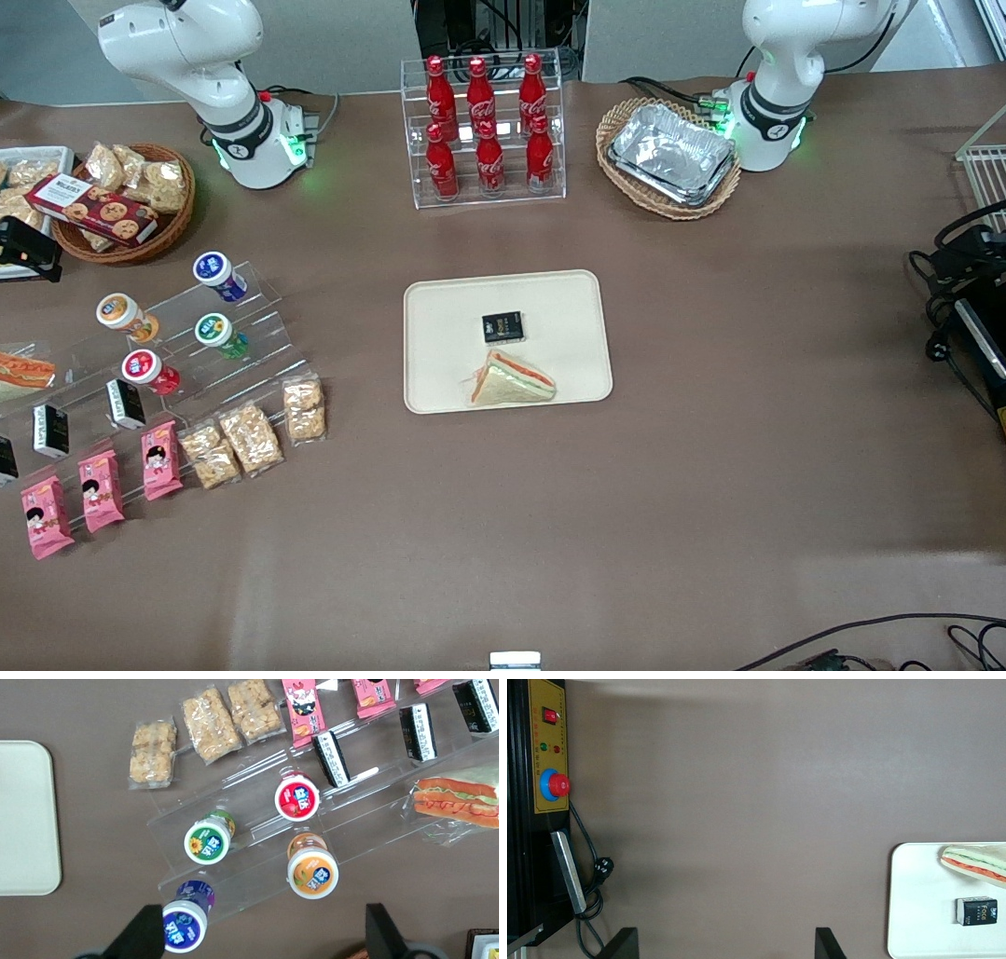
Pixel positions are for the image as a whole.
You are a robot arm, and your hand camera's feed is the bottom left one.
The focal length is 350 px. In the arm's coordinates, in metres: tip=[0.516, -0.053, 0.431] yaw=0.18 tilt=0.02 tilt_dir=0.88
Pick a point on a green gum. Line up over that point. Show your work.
Green gum: at (208, 840)
Spot straight below the gripper: (280, 806)
Gap right in the image: about -0.090 m
Gap up in the image: about -0.040 m
Image right, in the arm's axes = (cos(yaw), sin(yaw)) = (cos(0.18), sin(0.18)) = (0.984, 0.179)
Image up, in the arm's axes = (-sin(yaw), cos(yaw)) = (-0.179, 0.984)
Move = gap right * image right + gap up * image up = -0.090 * (0.984, 0.179) + (-0.040) * (-0.179, 0.984) = (-0.081, -0.055) m
New position = tip + move = (0.516, -0.053) + (-0.081, -0.055) = (0.435, -0.108) m
Length of the move = sqrt((-0.081)^2 + (-0.055)^2) = 0.098 m
Lined up before moving (within 0.02 m)? 0.098 >= 0.02, so no
